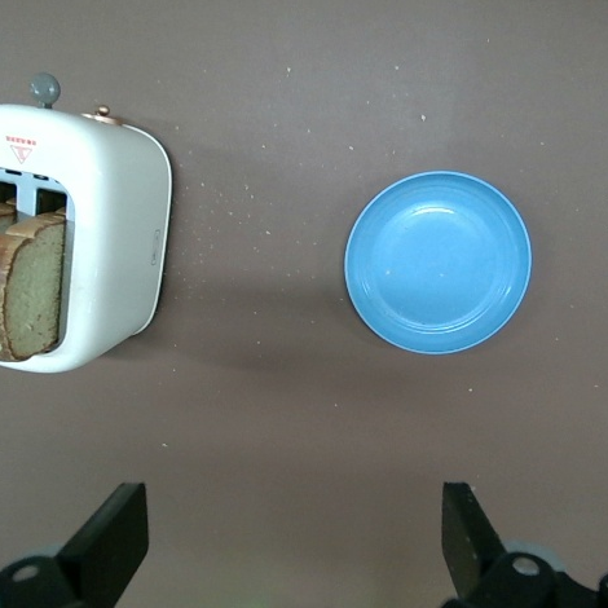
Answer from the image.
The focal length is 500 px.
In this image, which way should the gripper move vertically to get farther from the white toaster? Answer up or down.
down
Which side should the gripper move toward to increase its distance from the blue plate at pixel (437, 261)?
left
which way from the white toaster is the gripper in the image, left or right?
right
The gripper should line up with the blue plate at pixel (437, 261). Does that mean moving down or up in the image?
up
